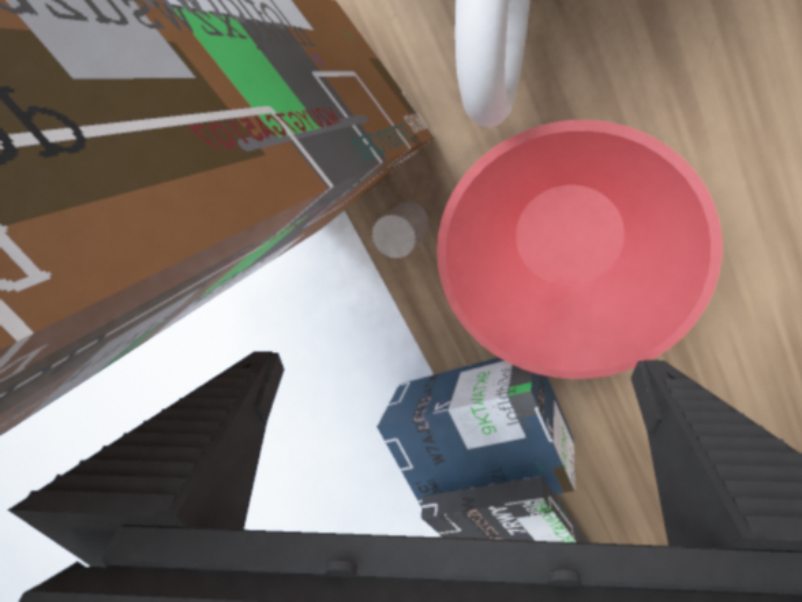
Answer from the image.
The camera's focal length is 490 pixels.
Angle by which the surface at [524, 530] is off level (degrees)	20°
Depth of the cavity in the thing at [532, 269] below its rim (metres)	0.026 metres
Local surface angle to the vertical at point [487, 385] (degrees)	0°
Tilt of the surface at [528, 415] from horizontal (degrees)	0°
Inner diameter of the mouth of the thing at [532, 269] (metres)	0.079 metres
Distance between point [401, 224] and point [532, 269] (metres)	0.052 metres
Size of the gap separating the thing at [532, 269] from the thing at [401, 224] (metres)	0.013 metres
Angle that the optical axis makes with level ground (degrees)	59°
